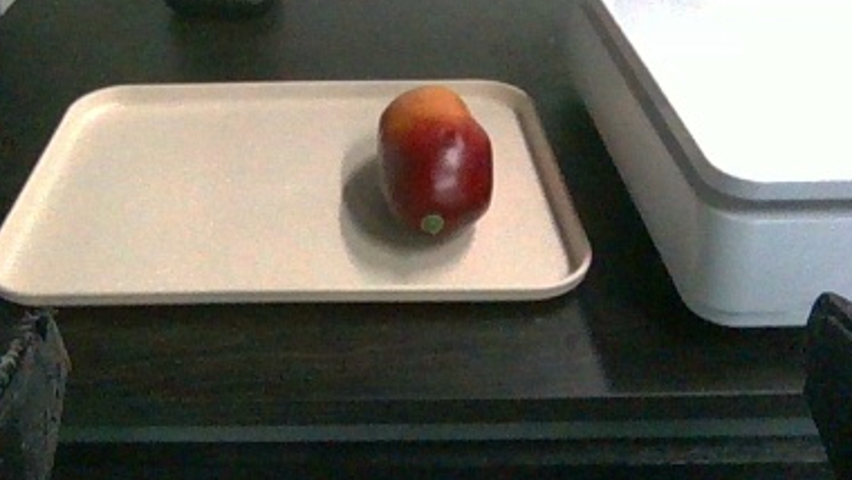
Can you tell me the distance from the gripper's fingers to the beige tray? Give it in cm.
43.5

